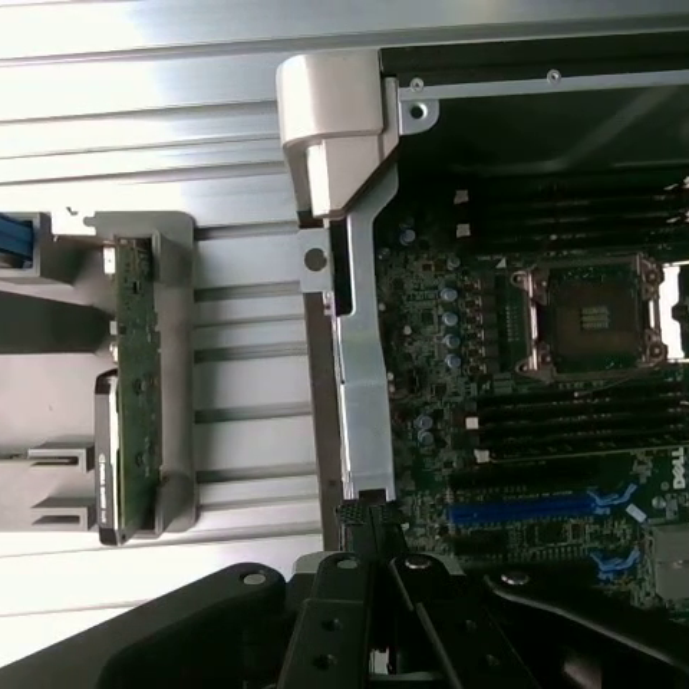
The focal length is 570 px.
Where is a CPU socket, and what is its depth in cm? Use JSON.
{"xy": [590, 315], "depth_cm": 35.3}
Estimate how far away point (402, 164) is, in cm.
31.1
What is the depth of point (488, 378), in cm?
35.4
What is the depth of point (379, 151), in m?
0.204
